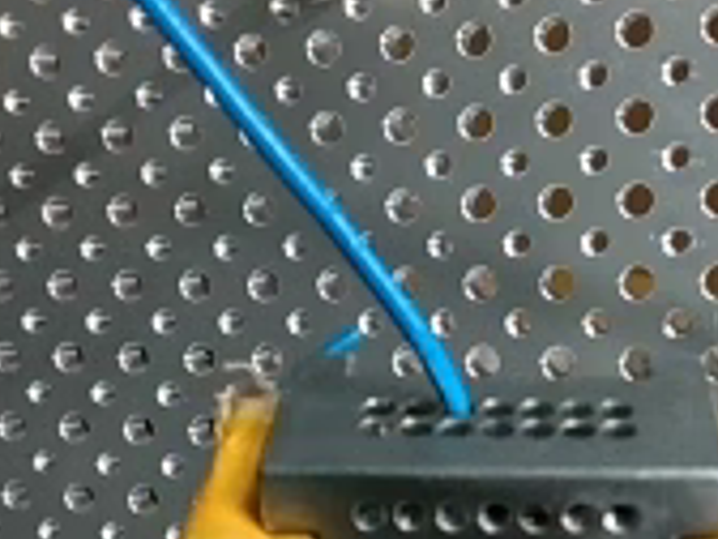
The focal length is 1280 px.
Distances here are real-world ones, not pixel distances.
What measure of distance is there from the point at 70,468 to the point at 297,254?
9.3 cm

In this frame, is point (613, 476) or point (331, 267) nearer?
point (613, 476)

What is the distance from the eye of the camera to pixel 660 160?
1.004 ft

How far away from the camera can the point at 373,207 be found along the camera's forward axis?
333 millimetres

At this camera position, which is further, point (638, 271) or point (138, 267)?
point (138, 267)

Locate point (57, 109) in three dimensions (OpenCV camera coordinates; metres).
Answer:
(-0.081, -0.043, 0.363)

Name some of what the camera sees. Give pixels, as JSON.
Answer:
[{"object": "grey connector", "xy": [489, 442]}, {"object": "blue cable", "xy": [232, 104]}]

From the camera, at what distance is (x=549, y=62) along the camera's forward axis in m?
0.314

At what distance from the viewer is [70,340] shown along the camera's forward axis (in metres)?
0.368

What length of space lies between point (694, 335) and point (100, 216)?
16.4cm

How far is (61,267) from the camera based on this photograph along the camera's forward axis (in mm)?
366

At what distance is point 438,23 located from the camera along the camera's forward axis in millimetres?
323

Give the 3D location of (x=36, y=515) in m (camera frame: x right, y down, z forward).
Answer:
(-0.092, 0.071, 0.376)

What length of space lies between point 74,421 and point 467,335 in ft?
0.396

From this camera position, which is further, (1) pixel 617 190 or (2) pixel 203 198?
(2) pixel 203 198

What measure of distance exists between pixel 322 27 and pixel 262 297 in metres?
0.072

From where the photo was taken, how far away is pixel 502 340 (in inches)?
12.73

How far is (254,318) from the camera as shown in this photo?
34.7 centimetres
